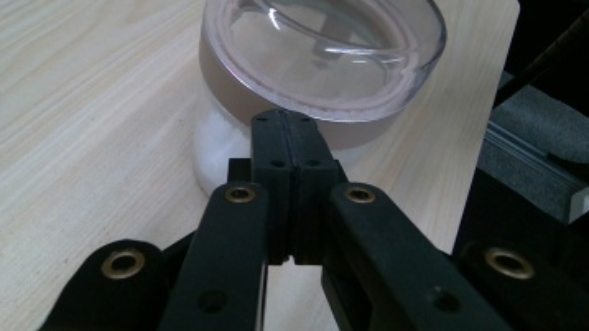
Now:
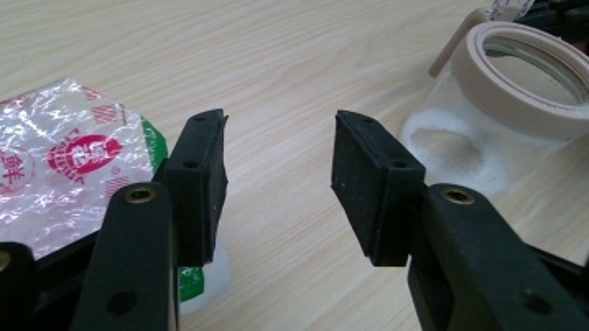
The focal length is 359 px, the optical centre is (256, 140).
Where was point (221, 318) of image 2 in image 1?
out of view
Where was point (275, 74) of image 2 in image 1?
[2, 63]
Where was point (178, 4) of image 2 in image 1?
out of view
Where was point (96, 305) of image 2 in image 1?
on the gripper
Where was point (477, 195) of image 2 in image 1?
on the gripper
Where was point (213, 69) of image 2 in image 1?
out of view
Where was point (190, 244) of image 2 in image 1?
on the gripper
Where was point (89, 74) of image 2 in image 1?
out of view
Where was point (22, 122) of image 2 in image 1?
out of view
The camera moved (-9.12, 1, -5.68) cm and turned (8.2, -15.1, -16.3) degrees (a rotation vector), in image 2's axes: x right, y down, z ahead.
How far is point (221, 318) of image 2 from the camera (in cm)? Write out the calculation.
In image 1: out of view, so can't triangulate
Depth by eye ~ 17.9 cm
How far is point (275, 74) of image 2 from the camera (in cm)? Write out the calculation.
In image 1: (2, 63)
Lens distortion: small
Corrected for the turn = (2, 63) rotated by (-8.2, 15.1, 16.3) degrees = (147, 76)
Shift in x = 147 - 275 = -128 px
Pixels from centre = 147 - 256 = -109 px
Depth = (focal length * move right - pixels from centre * move ahead) / shift = (359 * (-9.12) - (-109) * (-5.68)) / (-128) = (-3274.08 - 619.12) / (-128) = -3893.2 / (-128) = 30.4 cm
